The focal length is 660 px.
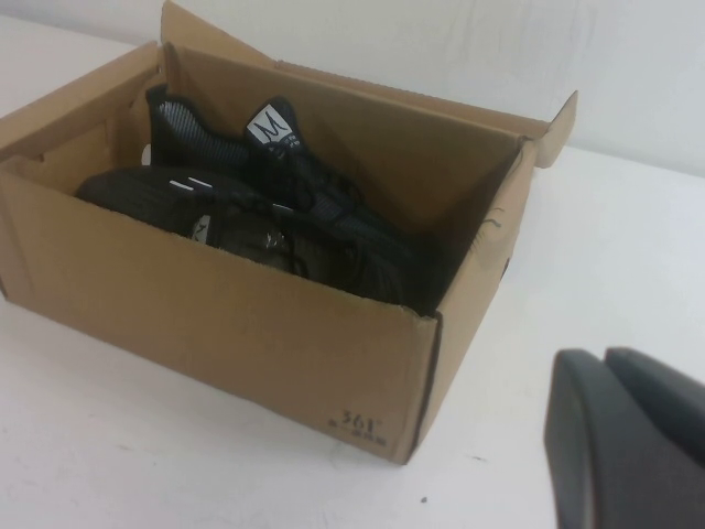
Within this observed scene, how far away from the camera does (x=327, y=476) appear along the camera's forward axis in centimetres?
38.4

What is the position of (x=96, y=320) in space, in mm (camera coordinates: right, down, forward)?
(-165, 32, 445)

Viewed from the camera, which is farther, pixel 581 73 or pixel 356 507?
pixel 581 73

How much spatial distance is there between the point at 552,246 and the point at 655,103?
0.21 meters

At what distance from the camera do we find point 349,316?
33.6 cm

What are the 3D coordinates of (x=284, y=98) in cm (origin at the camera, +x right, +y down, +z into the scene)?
(-4.4, -13.0, 50.0)

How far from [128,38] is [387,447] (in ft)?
2.24

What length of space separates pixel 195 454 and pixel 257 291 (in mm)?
110

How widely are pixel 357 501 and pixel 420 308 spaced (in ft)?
0.46

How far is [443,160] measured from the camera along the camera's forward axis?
0.49m

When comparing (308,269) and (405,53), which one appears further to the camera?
(405,53)

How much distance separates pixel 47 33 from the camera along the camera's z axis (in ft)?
2.79

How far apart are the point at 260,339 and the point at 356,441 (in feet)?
0.28

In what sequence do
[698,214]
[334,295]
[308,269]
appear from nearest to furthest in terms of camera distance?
[334,295] → [308,269] → [698,214]

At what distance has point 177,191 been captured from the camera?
45.2cm

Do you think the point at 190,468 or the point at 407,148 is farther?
the point at 407,148

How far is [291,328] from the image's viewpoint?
36.3 centimetres

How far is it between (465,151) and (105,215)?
0.25 meters

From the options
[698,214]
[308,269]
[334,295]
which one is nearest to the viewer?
[334,295]

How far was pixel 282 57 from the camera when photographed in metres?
0.79

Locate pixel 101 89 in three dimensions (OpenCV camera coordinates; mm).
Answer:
(-177, -134, 490)

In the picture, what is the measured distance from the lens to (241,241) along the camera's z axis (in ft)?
1.37

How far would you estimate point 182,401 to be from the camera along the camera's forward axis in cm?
42.1
